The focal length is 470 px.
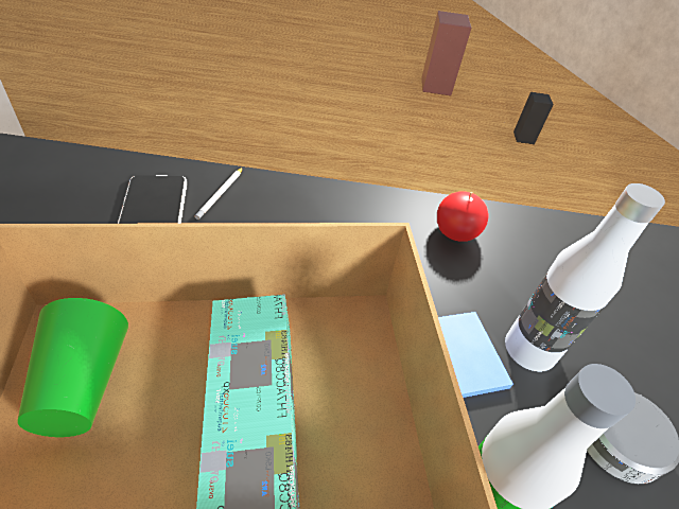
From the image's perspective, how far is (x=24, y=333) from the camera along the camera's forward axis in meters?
0.490

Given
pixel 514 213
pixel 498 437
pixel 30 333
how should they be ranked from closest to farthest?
1. pixel 498 437
2. pixel 30 333
3. pixel 514 213

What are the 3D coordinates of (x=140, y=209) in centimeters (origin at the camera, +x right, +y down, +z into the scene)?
(-26.2, -5.9, 62.5)

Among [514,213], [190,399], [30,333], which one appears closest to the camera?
[190,399]

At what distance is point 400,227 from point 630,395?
0.276 metres

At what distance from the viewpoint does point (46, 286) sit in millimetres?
497

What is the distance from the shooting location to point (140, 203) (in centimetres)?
63.3

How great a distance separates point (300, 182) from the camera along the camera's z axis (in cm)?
71.1

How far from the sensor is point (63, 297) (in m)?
0.512

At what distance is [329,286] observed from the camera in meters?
0.552

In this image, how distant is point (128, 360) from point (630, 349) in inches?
22.31

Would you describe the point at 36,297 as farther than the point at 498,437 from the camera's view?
Yes

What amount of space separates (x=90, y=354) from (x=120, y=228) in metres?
0.118

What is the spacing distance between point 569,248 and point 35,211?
24.98 inches

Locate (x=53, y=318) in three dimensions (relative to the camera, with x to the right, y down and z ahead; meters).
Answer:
(-0.255, 0.057, 0.423)

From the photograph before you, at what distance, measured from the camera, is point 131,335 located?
1.650ft

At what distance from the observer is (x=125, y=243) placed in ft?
1.525

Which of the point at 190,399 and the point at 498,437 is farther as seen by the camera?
the point at 190,399

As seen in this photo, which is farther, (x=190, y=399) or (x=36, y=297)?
(x=36, y=297)

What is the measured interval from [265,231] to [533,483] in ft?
1.023

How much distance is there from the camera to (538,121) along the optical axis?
2327mm

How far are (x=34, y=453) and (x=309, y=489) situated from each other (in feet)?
0.795

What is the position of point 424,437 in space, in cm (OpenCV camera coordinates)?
(7.9, 17.0, 44.0)
